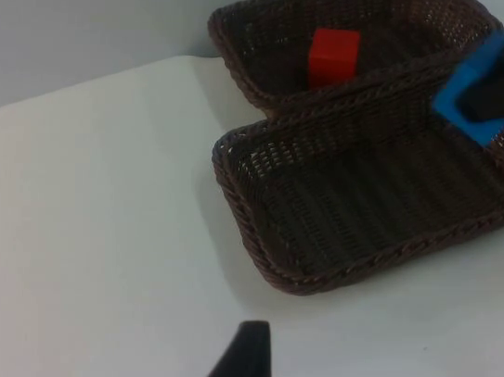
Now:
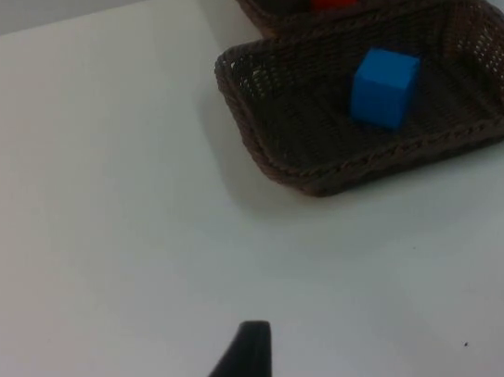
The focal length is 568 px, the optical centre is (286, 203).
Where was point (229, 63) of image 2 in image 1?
[227, 149]
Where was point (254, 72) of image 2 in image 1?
[253, 154]
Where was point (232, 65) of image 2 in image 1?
[230, 151]
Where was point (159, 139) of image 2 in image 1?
[156, 226]
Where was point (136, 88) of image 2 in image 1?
[132, 167]
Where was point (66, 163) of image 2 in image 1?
[60, 257]
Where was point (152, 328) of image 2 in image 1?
out of view
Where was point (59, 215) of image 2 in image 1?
[54, 318]
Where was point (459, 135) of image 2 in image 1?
[468, 231]
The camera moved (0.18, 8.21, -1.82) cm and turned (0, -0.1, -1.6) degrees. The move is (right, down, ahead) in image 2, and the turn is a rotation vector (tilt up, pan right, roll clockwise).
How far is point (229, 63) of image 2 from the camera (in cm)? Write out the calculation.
Match in image 1: (227, 149)
Lens distortion: small
Without the rotation = (227, 149) rotated by (0, 0.1, 1.6) degrees = (230, 147)
Disparity in y = 147 - 63 = 84 px
Pixels from centre = 147 - 203 = -56 px
Depth = (focal length · move down - pixels from centre · move ahead) / disparity = (568 · 8.21 - (-56) · (-1.82)) / 84 = (4663.28 - 101.92) / 84 = 4561.36 / 84 = 54.3 cm
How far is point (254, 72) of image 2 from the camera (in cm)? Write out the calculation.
Match in image 1: (253, 154)
Lens distortion: small
Without the rotation = (253, 154) rotated by (0, 0.1, 1.6) degrees = (255, 153)
Disparity in y = 153 - 72 = 81 px
Pixels from centre = 153 - 203 = -50 px
Depth = (focal length · move down - pixels from centre · move ahead) / disparity = (568 · 8.21 - (-50) · (-1.82)) / 81 = (4663.28 - 91) / 81 = 4572.28 / 81 = 56.4 cm
